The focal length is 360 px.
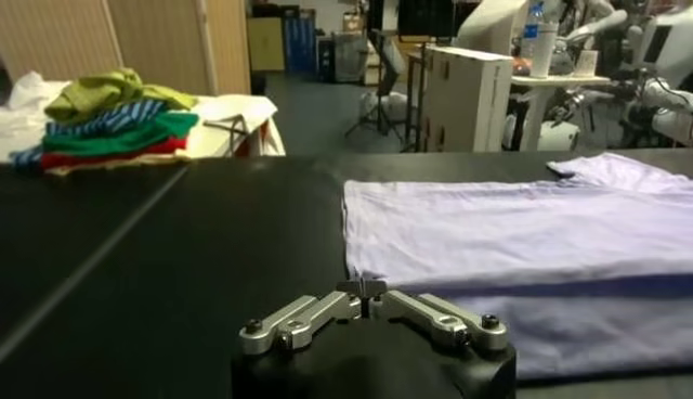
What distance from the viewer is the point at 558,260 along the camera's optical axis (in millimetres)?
345

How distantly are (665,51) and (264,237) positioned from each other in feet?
6.863

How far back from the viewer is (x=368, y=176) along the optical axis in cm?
55.1

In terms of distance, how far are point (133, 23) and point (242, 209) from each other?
6.258 ft

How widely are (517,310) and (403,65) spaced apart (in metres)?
3.721

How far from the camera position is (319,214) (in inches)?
17.61

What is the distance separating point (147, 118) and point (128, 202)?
246 mm

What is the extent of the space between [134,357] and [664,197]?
631 mm

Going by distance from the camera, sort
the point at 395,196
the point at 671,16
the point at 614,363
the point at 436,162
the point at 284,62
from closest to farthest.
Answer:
1. the point at 614,363
2. the point at 395,196
3. the point at 436,162
4. the point at 671,16
5. the point at 284,62

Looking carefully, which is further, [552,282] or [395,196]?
[395,196]

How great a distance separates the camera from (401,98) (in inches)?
143.52

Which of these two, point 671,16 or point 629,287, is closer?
point 629,287

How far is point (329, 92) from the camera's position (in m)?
5.149

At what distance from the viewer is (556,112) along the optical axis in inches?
83.22

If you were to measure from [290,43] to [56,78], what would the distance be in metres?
5.673

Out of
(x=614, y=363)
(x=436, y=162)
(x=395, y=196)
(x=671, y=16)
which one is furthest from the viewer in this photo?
(x=671, y=16)

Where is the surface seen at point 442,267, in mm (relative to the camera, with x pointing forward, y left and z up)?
(345, -93, -65)

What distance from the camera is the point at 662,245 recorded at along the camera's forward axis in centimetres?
37.5

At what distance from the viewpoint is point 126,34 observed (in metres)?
1.848

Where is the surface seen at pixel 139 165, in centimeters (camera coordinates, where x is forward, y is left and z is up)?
(60.4, 35.5, 6.0)

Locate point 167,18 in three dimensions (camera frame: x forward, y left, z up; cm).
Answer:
(180.6, 92.0, 92.6)

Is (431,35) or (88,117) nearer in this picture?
(88,117)

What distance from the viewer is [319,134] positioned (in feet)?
11.109
